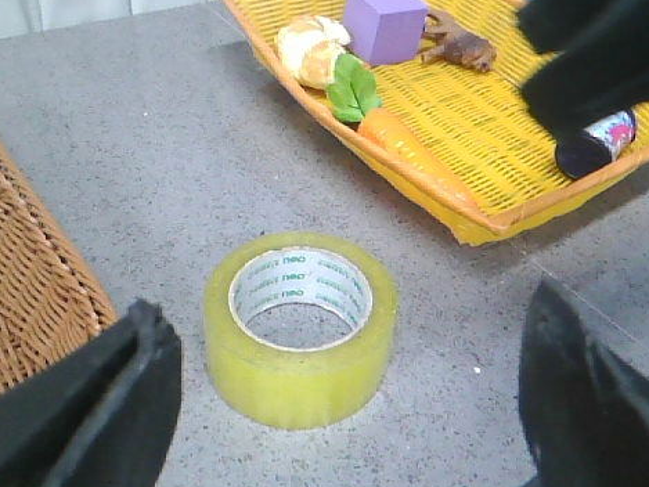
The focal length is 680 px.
closer one (the spot at [449, 85], the spot at [244, 318]): the spot at [244, 318]
closer one (the spot at [259, 375], the spot at [336, 336]): the spot at [259, 375]
closer one (the spot at [509, 47], the spot at [475, 212]): the spot at [475, 212]
Euclidean the spot at [449, 85]–the spot at [509, 47]: 3.2 in
depth reading for the spot at [357, 465]: 14.5 in
